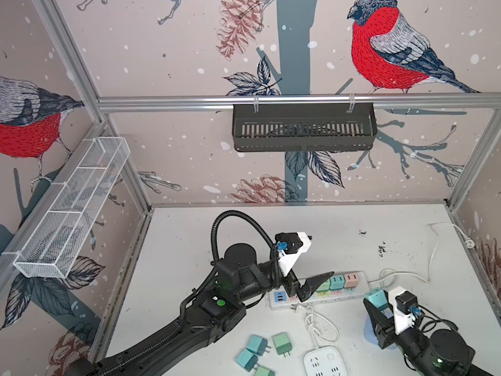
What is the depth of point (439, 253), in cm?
106.0
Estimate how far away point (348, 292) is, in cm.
96.5
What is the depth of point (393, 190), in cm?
122.9
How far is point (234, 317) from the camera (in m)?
0.579
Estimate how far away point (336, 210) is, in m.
1.258
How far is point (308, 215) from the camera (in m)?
1.253
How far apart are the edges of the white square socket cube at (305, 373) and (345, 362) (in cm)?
10.7
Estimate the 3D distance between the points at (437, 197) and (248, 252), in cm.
98.1
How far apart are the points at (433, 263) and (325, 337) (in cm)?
44.6
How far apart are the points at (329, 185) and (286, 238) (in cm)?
60.3
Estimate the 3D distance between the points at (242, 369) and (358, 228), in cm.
61.5
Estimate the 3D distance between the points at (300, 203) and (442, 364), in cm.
83.2
